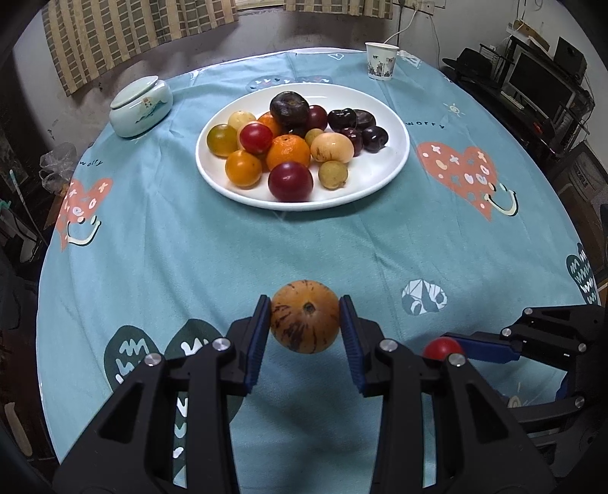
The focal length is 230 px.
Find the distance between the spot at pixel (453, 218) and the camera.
22.1 cm

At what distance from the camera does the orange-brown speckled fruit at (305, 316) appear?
11.2 cm

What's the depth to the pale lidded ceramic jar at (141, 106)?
27.7 cm

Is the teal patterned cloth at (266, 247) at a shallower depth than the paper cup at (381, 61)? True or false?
true

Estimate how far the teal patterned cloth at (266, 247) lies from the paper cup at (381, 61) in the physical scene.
44.3 cm

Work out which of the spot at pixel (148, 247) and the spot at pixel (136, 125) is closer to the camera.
the spot at pixel (148, 247)

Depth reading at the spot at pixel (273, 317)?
11.6 cm

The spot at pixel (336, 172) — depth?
21.2 cm

